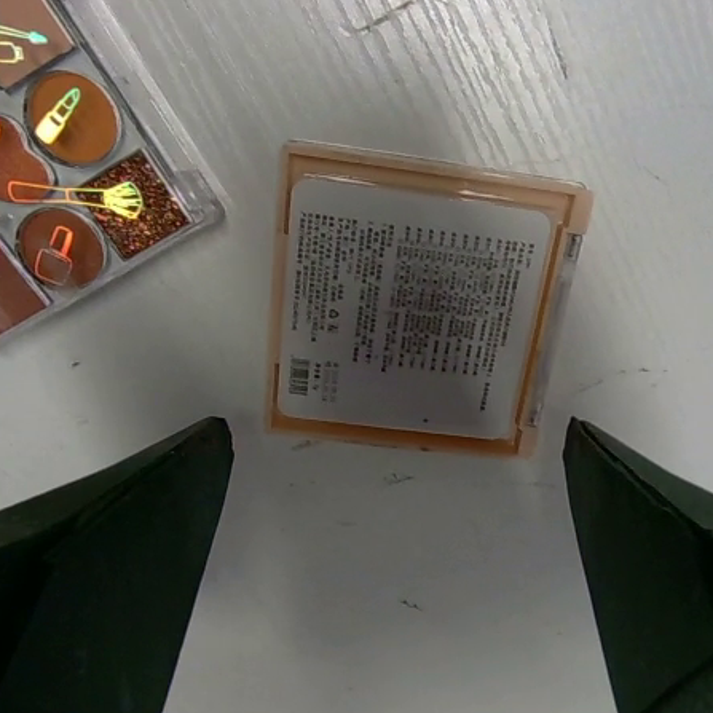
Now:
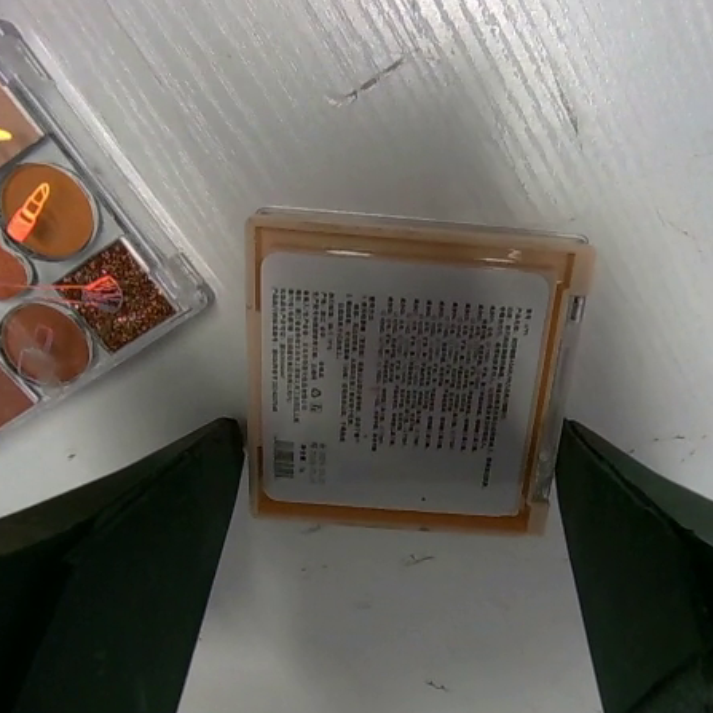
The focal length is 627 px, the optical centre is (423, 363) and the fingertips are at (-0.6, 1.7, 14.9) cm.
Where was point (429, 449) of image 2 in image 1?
[434, 372]
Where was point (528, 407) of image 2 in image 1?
[525, 336]
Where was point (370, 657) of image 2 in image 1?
[350, 576]
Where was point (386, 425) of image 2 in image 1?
[396, 347]
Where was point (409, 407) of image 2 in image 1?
[418, 331]
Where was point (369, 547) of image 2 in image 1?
[356, 465]
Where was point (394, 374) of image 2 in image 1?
[407, 299]
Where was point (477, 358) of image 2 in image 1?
[483, 287]
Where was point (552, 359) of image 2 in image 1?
[549, 292]
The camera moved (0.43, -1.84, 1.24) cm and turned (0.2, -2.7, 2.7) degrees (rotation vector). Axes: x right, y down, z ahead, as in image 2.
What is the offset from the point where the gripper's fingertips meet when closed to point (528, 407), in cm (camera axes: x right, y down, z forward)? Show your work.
Same point in image 1: (525, 336)
Lens distortion: small
With the camera's turn undone = (525, 336) rotated by (-0.2, 2.7, -2.7) degrees = (554, 332)
Parallax in y = 332 - 407 = -75 px
Pixels from centre = 332 - 363 = -31 px
Depth = (focal length * move down - pixels from centre * move ahead) / parallax = (627 * (-1.84) - (-31) * 1.24) / (-75) = (-1153.68 - (-38.44)) / (-75) = -1115.24 / (-75) = 14.9 cm
Right of the camera = (x - centre x) * depth / focal length = (528 - 423) * 14.9 / 627 = 2.5 cm
Down from the camera = (y - centre y) * depth / focal length = (407 - 363) * 14.9 / 627 = 1.0 cm
From the fingertips = (right, down, depth) - fingertips = (2.5, 1.0, 14.9) - (-0.6, 1.7, 14.9) = (3.1, -0.7, 0.0) cm
Between the fingers? maybe
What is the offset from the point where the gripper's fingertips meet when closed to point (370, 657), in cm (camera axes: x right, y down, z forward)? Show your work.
Same point in image 1: (350, 576)
Lens distortion: small
With the camera's turn undone = (350, 576) rotated by (-0.2, 2.7, -2.7) degrees = (390, 580)
Parallax in y = 580 - 657 = -77 px
Pixels from centre = 580 - 363 = 217 px
Depth = (focal length * move down - pixels from centre * move ahead) / parallax = (627 * (-1.84) - 217 * 1.24) / (-77) = (-1153.68 - 269.08) / (-77) = -1422.76 / (-77) = 18.5 cm
Right of the camera = (x - centre x) * depth / focal length = (370 - 423) * 18.5 / 627 = -1.6 cm
Down from the camera = (y - centre y) * depth / focal length = (657 - 363) * 18.5 / 627 = 8.7 cm
From the fingertips = (right, down, depth) - fingertips = (-1.6, 8.7, 18.5) - (-0.6, 1.7, 14.9) = (-1.0, 7.0, 3.6) cm
Between the fingers? no
